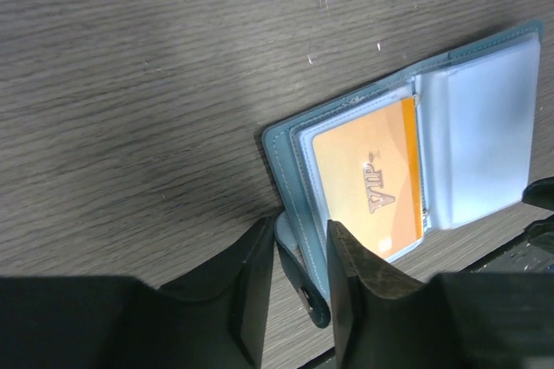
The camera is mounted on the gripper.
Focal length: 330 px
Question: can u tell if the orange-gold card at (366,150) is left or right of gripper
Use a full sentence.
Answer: To bring the tool in line with the orange-gold card at (366,150), nudge it right.

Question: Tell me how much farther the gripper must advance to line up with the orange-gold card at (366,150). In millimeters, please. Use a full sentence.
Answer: The orange-gold card at (366,150) lies ahead of the gripper tips, along the gripper axis, by 29 mm.

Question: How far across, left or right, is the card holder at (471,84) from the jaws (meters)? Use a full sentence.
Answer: The left-right offset of the card holder at (471,84) with respect to the end effector is 0.083 m to the right.

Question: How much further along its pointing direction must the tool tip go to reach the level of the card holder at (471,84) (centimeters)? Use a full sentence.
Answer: Projected onto the approach axis, the distance from the fingertips to the card holder at (471,84) comes to 5.6 cm.

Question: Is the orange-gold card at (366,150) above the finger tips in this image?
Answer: Yes.

